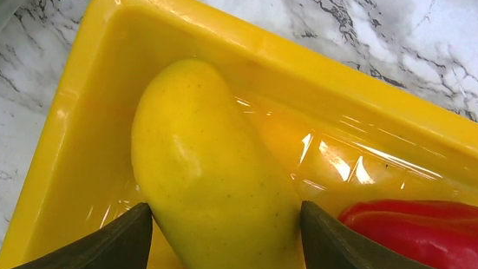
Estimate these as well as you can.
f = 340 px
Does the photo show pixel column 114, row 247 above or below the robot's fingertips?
Below
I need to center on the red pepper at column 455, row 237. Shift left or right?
Right
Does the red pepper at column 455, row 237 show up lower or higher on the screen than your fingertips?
Lower
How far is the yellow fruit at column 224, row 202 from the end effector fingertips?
2.8 cm
